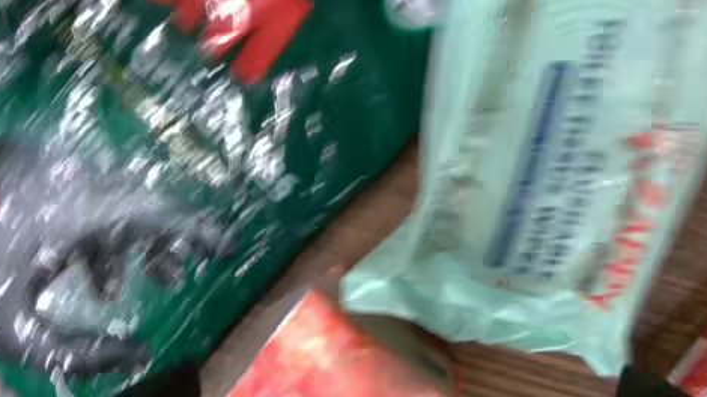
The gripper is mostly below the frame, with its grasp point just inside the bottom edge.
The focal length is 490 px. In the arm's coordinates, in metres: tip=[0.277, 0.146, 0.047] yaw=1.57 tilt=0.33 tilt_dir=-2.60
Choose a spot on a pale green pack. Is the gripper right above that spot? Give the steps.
Pale green pack: at (591, 166)
Going straight down, the gripper lands at: (427, 325)
Error right in the image: about 0.037 m
Error up in the image: about 0.042 m
Image right, in the arm's axes = (cos(yaw), sin(yaw)) = (cos(1.57), sin(1.57)) = (0.001, 1.000)
Image up, in the arm's axes = (-sin(yaw), cos(yaw)) = (-1.000, 0.001)
Move = error right * image right + error up * image up = 0.037 * (0.001, 1.000) + 0.042 * (-1.000, 0.001) = (-0.042, 0.037) m
Goal = tip + move = (0.277, 0.146) + (-0.042, 0.037) = (0.235, 0.183) m
Distance to move = sqrt((-0.042)^2 + 0.037^2) = 0.056 m
Lined up (within 0.02 m)? 0.056 >= 0.02, so no
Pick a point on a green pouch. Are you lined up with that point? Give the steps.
Green pouch: at (157, 166)
Going straight down, the gripper lands at: (427, 325)
Error right in the image: about -0.087 m
Error up in the image: about 0.039 m
Image right, in the arm's axes = (cos(yaw), sin(yaw)) = (cos(1.57), sin(1.57)) = (0.001, 1.000)
Image up, in the arm's axes = (-sin(yaw), cos(yaw)) = (-1.000, 0.001)
Move = error right * image right + error up * image up = -0.087 * (0.001, 1.000) + 0.039 * (-1.000, 0.001) = (-0.039, -0.087) m
Goal = tip + move = (0.277, 0.146) + (-0.039, -0.087) = (0.238, 0.059) m
Distance to move = sqrt((-0.039)^2 + (-0.087)^2) = 0.095 m
Lined up (within 0.02 m)? 0.095 >= 0.02, so no
